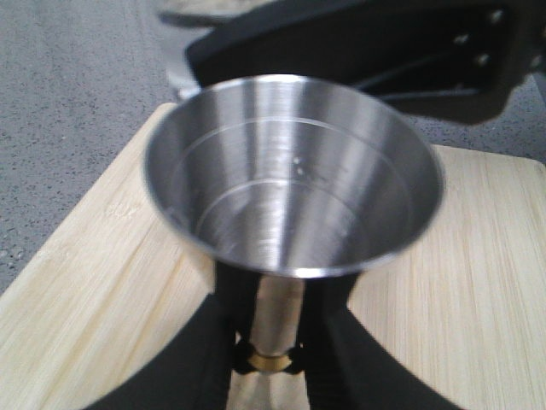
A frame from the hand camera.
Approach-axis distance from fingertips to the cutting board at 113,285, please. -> 0.077 meters
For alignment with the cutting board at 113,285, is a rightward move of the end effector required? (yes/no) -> No
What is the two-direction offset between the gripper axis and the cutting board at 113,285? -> Left: 0.075 meters, then down: 0.043 meters
